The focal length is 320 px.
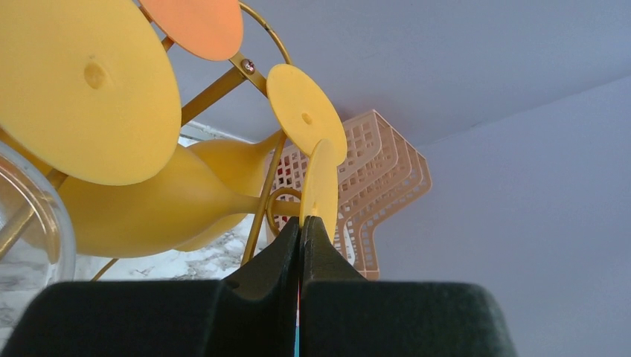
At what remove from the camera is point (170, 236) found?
16.5 cm

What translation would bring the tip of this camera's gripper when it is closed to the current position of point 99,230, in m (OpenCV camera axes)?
(-0.097, 0.004, 0.003)

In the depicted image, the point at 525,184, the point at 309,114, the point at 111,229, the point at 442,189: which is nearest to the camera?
the point at 111,229

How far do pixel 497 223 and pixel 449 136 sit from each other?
269mm

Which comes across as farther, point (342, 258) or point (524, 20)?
point (524, 20)

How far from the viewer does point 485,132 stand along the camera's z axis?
0.871 metres

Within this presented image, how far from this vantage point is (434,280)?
2.928 feet

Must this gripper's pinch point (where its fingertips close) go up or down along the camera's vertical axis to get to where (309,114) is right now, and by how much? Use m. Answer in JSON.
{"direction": "up", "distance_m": 0.065}

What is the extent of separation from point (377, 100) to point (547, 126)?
48.7cm

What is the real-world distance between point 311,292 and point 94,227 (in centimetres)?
15.8

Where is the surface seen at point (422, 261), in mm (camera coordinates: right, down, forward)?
(296, 226, 917)

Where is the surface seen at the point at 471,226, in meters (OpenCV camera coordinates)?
(0.410, 0.118, 0.860)

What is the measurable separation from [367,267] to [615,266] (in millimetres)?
537

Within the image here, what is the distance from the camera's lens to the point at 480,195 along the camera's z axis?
85.8 cm

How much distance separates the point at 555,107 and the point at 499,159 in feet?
0.575

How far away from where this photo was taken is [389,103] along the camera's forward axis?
64.3cm

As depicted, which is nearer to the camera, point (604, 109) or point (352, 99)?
point (352, 99)

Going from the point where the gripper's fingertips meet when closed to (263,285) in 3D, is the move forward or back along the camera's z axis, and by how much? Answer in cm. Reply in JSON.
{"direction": "back", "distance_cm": 7.7}

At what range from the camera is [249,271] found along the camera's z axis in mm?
82

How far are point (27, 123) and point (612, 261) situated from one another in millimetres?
967

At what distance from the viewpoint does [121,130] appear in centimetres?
12.3

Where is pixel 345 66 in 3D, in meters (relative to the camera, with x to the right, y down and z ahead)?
(0.042, -0.180, 0.499)

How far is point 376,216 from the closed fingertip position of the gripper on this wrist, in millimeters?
736

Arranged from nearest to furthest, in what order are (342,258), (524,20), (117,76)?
(342,258)
(117,76)
(524,20)

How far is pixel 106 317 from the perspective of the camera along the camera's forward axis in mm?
31

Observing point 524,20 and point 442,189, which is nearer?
point 524,20

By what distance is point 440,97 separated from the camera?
2.192 ft
